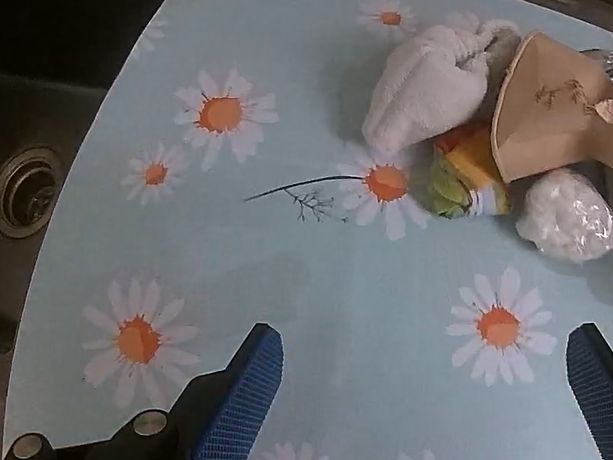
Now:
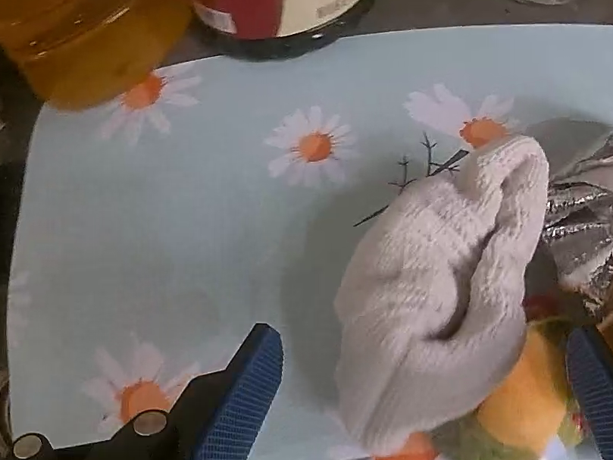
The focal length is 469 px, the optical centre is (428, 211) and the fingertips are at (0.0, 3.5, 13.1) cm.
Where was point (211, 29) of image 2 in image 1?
out of view
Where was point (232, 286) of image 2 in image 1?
[312, 62]
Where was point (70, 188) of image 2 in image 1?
out of view
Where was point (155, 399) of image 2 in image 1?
[233, 108]
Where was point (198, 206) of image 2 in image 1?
[306, 21]
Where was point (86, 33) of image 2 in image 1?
out of view
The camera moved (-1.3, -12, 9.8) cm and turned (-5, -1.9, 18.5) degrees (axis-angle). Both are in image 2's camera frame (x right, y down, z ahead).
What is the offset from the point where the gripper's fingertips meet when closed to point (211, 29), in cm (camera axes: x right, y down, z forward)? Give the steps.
In image 1: out of view, so can't triangulate
Estimated depth ≈ 20.3 cm
Right of the camera ≈ -10.8 cm
Down from the camera ≈ -9.1 cm
From the fingertips = (right, down, depth) − fingertips = (-10.8, -9.1, 20.3) − (0.0, 3.5, 13.1) = (-10.8, -12.6, 7.2) cm
If I closed now, would that point be between the fingertips? no
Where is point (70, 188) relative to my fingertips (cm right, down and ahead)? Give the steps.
In image 1: out of view, so can't triangulate
Estimated depth ≈ 18.2 cm
Right of the camera ≈ -17.7 cm
Down from the camera ≈ -1.2 cm
From the fingertips = (right, down, depth) − fingertips = (-17.7, -1.2, 18.2) − (0.0, 3.5, 13.1) = (-17.7, -4.7, 5.1) cm
If I closed now, would that point be between the fingertips? no
